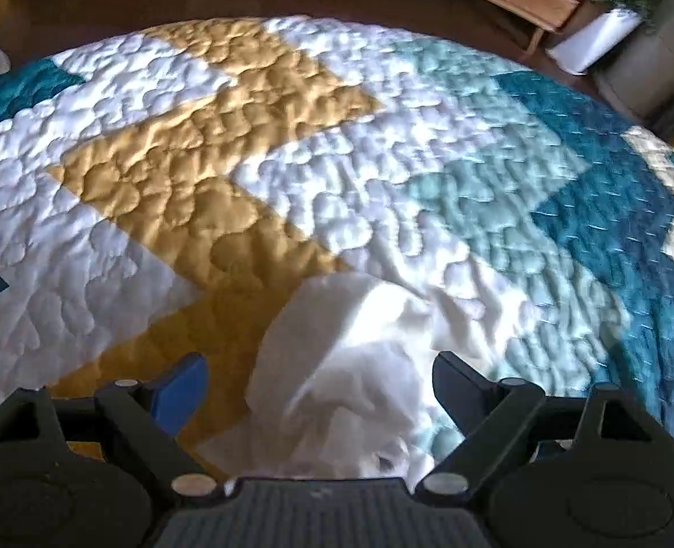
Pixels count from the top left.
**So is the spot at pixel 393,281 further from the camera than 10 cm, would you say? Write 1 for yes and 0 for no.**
1

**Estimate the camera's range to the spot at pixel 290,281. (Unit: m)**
Roughly 0.216 m.

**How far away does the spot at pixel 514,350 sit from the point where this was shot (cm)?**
Roughly 24.1 cm.

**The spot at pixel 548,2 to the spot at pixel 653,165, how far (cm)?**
Roughly 118.4 cm.

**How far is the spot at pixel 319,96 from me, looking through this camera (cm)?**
Roughly 27.4 cm.

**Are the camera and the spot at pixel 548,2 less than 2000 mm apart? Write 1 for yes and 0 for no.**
1

